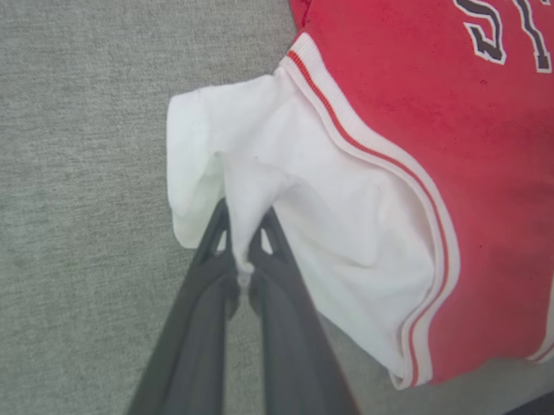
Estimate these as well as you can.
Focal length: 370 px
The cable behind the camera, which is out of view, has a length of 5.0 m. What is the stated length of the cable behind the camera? The stated length of the cable is 5.0 m.
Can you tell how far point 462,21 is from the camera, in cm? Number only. 18.5
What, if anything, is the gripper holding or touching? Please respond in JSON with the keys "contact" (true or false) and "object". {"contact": true, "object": "white fabric"}
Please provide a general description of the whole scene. A dark gripper reaches in from the bottom of the view towards white fabric lying on a grey textile surface. Beside the white fabric is red fabric with white trim and partly visible white lettering outlined in black.
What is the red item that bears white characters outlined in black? A red jersey or similar fabric item.
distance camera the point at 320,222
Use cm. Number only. 14.4
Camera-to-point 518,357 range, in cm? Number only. 17.6
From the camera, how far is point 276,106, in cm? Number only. 14.8
